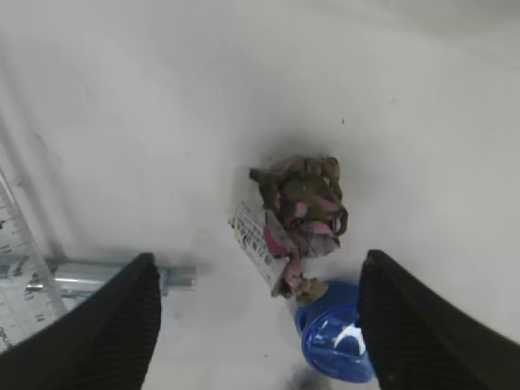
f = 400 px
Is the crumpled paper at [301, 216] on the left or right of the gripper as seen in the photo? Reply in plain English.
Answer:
For alignment with the crumpled paper at [301, 216], the direction of travel is right.
